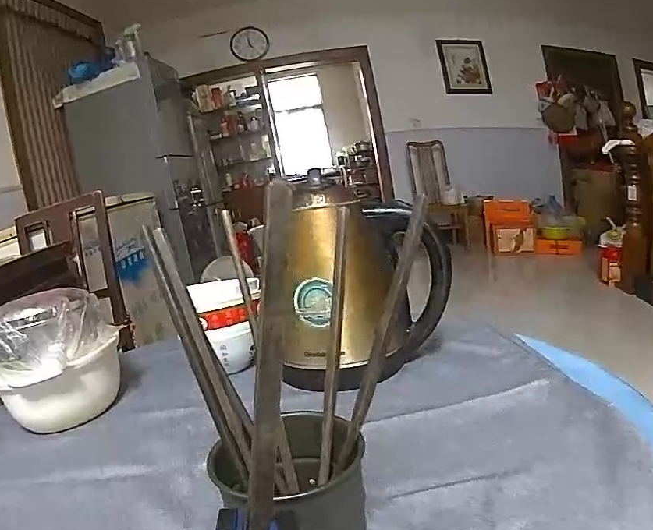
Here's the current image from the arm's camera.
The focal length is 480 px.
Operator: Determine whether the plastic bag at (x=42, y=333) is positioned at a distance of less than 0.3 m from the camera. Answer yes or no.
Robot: no
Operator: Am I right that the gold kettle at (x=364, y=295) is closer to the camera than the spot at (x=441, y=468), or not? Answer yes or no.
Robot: no
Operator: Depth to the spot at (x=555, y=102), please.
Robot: about 4.39 m
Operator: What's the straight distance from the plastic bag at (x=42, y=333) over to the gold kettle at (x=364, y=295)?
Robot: about 0.35 m
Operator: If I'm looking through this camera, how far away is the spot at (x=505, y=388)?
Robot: about 0.46 m
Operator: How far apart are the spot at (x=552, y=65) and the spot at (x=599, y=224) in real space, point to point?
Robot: about 1.70 m
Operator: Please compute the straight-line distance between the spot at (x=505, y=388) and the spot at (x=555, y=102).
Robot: about 4.88 m
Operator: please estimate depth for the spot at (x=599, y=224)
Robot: about 4.17 m
